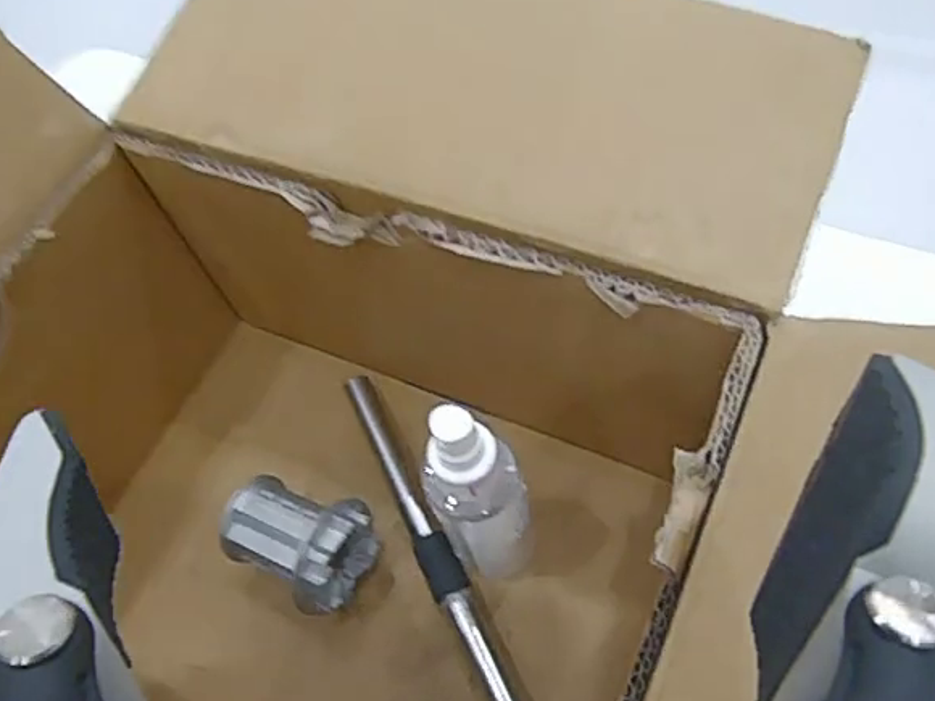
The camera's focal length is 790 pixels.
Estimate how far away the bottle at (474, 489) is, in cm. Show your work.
Actual span ≈ 3.9 cm
Opposite edges: (431, 507), (521, 472)
Span in the image = √((521 - 431)² + (507 - 472)²) = 97 px
Depth = focal length · actual span / span in the image = 790 · 3.9 / 97 = 31.8 cm
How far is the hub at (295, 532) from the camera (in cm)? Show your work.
Actual span ≈ 7.3 cm
Opposite edges: (234, 493), (364, 576)
Span in the image = √((364 - 234)² + (576 - 493)²) = 154 px
Depth = focal length · actual span / span in the image = 790 · 7.3 / 154 = 37.4 cm
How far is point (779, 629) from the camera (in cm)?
8.6
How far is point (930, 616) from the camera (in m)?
0.071
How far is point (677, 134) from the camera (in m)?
0.291
